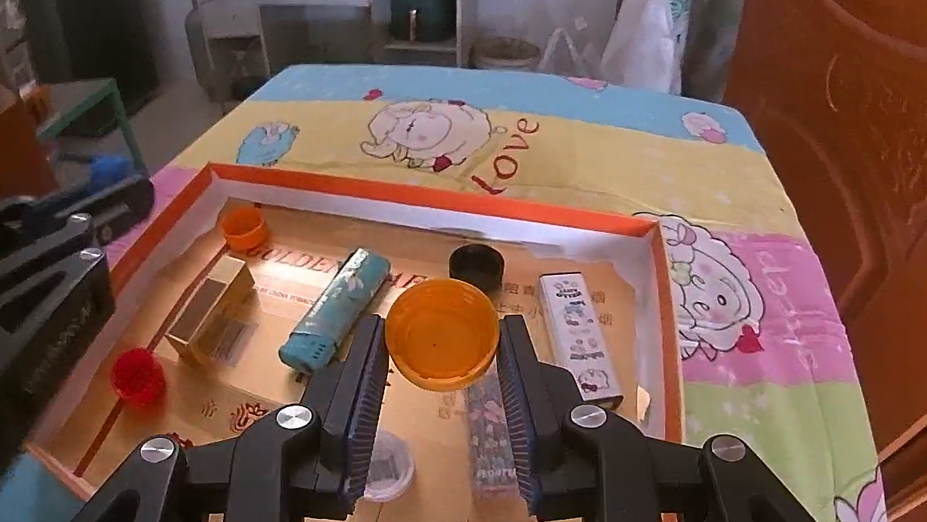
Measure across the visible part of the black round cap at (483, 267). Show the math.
Real size ~ 3.1 cm
Opposite edges: (452, 253), (502, 276)
Size in the image = sqrt((502 - 452)**2 + (276 - 253)**2) = 55 px
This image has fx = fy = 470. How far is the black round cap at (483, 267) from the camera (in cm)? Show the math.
Depth = focal length * real size / size in the image = 470 * 3.1 / 55 = 26.5 cm
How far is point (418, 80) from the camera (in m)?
0.479
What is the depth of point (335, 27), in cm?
187.2
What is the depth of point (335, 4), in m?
1.583
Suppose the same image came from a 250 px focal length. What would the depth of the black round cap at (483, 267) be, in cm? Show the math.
Depth = focal length * real size / size in the image = 250 * 3.1 / 55 = 14.1 cm
